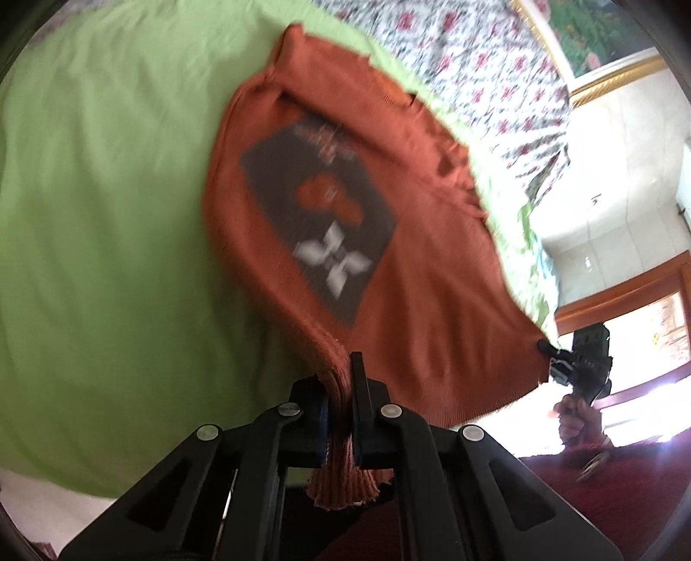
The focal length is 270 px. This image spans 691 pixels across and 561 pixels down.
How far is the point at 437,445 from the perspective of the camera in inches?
2.54

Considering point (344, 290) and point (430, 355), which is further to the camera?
point (430, 355)

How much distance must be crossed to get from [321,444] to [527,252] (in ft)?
2.87

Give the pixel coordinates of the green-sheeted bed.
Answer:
(108,216)

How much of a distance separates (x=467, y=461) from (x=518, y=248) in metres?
0.74

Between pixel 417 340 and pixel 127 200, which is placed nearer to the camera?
pixel 127 200

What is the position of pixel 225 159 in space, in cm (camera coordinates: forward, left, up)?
(16.8, 8.5, 9.7)

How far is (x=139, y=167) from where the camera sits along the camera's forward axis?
0.13m

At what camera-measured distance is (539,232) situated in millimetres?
1339

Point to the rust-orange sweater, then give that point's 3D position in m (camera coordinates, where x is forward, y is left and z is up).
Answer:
(431, 276), at (0.286, -0.102, 0.015)

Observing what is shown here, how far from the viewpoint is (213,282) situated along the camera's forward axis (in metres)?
0.15

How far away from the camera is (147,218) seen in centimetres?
12.8

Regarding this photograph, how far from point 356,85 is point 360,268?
0.33 meters

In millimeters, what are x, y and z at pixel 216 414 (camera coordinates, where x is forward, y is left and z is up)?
(127, 70, -70)

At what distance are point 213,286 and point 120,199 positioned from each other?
8.7 centimetres

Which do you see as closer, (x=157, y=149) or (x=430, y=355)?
(x=157, y=149)

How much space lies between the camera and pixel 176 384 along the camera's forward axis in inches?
4.69

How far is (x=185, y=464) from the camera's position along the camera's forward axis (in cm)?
5.0

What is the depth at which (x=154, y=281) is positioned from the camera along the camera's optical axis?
12.5cm
